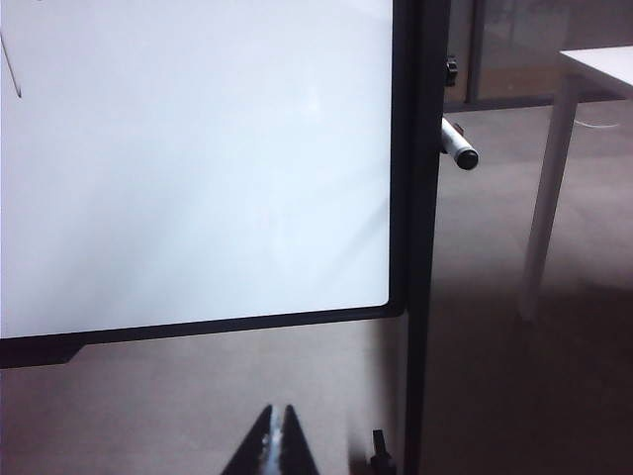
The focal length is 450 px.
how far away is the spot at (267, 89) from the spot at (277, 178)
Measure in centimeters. About 7.4 cm.
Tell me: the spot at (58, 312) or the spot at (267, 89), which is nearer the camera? The spot at (267, 89).
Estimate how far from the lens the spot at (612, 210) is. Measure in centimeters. About 190.5 cm.
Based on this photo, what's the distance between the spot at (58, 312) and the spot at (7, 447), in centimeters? About 104.7 cm.
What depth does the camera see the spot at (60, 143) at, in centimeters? About 35.3 cm.
